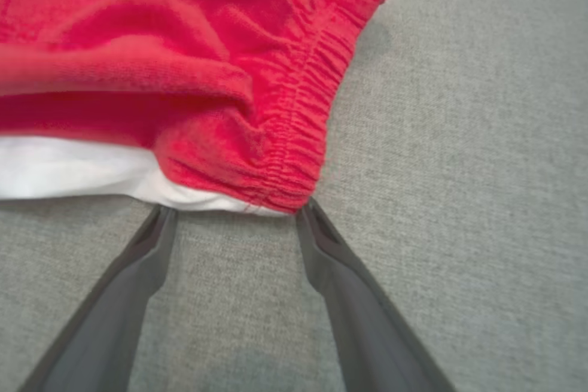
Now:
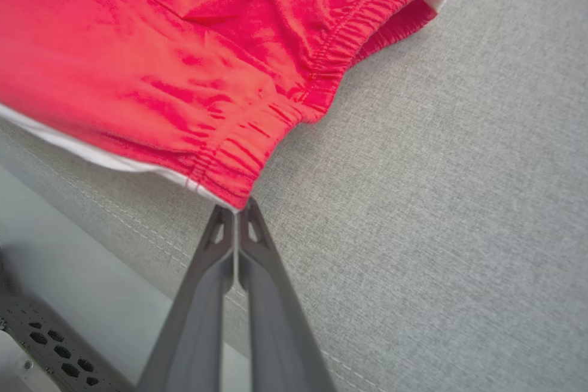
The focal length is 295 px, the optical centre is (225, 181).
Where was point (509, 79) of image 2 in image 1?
[458, 187]
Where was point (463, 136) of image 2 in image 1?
[426, 313]
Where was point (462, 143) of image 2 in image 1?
[428, 326]
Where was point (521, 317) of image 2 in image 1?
out of view
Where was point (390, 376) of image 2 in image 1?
out of view
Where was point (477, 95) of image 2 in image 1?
[424, 229]
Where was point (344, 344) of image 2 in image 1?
out of view
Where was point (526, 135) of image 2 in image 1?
[509, 280]
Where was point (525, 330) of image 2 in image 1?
out of view
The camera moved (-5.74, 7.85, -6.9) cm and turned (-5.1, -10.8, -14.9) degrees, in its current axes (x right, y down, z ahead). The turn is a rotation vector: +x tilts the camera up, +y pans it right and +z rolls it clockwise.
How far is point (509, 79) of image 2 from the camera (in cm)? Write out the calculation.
Match in image 1: (458, 187)
Lens distortion: too large to triangulate
Depth: about 16.4 cm
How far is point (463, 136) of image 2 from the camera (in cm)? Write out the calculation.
Match in image 1: (426, 313)
Lens distortion: small
With the camera's turn undone = (426, 313) rotated by (5.1, 10.8, 14.9) degrees = (462, 358)
Parallax in y = 358 - 136 = 222 px
Pixels from centre = 358 - 181 = 177 px
Depth = (focal length * move down - pixels from centre * move ahead) / parallax = (295 * 7.85 - 177 * (-6.9)) / 222 = (2315.75 - (-1221.3)) / 222 = 3537.05 / 222 = 15.9 cm
